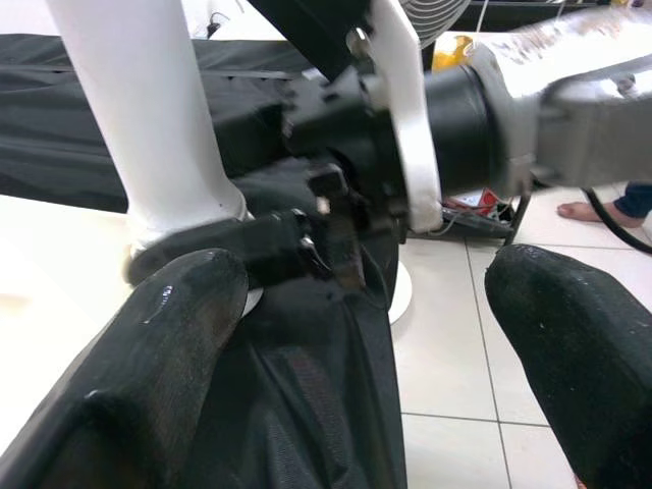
- sensor-to-spot at pixel (x=144, y=251) distance (inches): 6.2
- distance between the spot at pixel (x=571, y=366) and the spot at pixel (x=354, y=178) (inches): 3.2
- the spot at pixel (x=354, y=178) range from camera (inches): 5.1
- the spot at pixel (x=571, y=366) range from camera (inches): 2.8
- foreground pick, the spot at pixel (x=495, y=173) vs the spot at pixel (x=219, y=255): spot at pixel (x=219, y=255)
- the spot at pixel (x=533, y=115) depth (inches): 4.9
